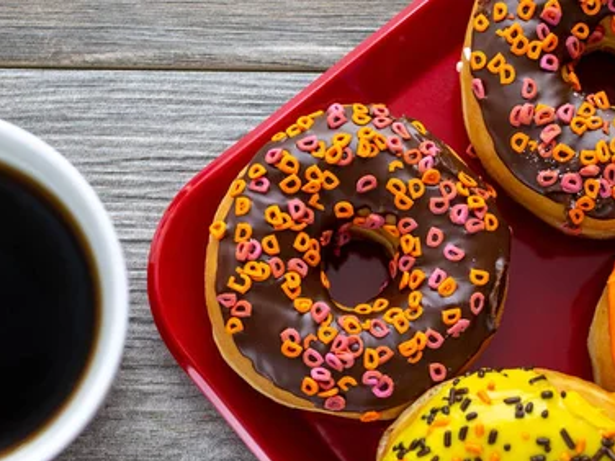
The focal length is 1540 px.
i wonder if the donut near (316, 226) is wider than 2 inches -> yes
